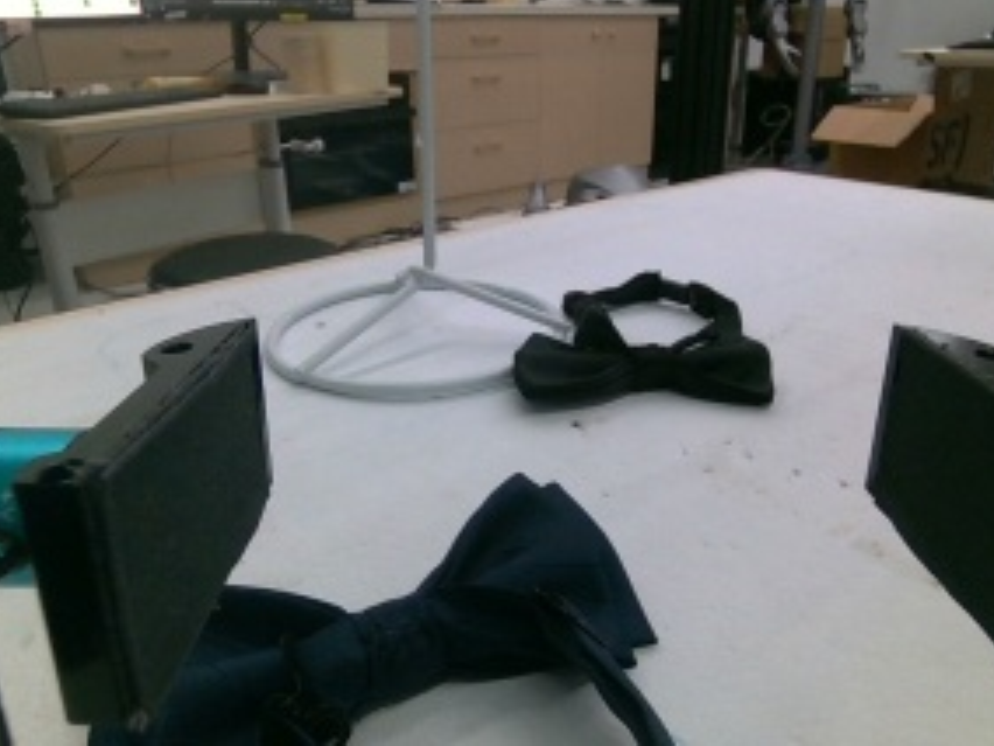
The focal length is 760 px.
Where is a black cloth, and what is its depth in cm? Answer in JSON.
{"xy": [712, 369], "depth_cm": 29.2}
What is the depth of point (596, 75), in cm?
326.8
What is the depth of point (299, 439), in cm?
26.7
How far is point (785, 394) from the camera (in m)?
0.29
